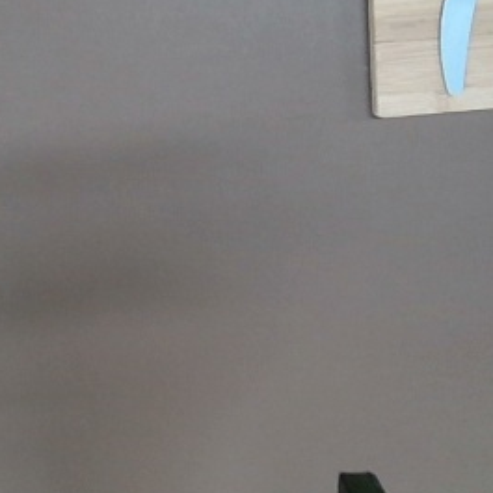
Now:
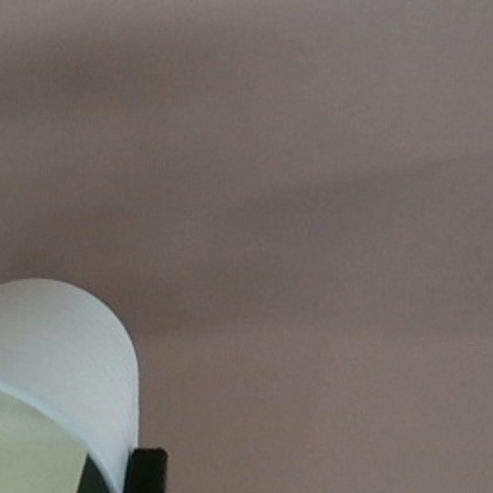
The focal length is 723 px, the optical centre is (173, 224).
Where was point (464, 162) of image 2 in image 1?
[307, 115]
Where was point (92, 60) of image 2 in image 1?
[123, 56]
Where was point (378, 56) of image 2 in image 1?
[264, 60]
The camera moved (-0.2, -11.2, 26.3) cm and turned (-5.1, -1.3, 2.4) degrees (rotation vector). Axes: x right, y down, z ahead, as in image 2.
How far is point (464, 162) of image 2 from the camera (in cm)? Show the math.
Match in image 1: (307, 115)
Lens distortion: small
Corrected for the turn = (307, 115) rotated by (5.1, 1.3, -2.4) degrees = (320, 41)
Disparity in x = 320 − 464 = -144 px
Pixels from centre = 320 − 173 = 147 px
Depth = (focal length × move right − pixels from centre × move ahead) ÷ disparity = (723 × (-0.2) − 147 × 26.3) ÷ (-144) = (-144.6 − 3866.1) ÷ (-144) = -4010.7 ÷ (-144) = 27.9 cm
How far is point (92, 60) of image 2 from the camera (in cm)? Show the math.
Match in image 1: (123, 56)
Lens distortion: small
Corrected for the turn = (123, 56) rotated by (5.1, 1.3, -2.4) degrees = (130, -11)
Disparity in y = -11 − 60 = -71 px
Pixels from centre = -11 − 224 = -235 px
Depth = (focal length × move down − pixels from centre × move ahead) ÷ disparity = (723 × (-11.2) − (-235) × 26.3) ÷ (-71) = (-8097.6 − (-6180.5)) ÷ (-71) = -1917.1 ÷ (-71) = 27.0 cm
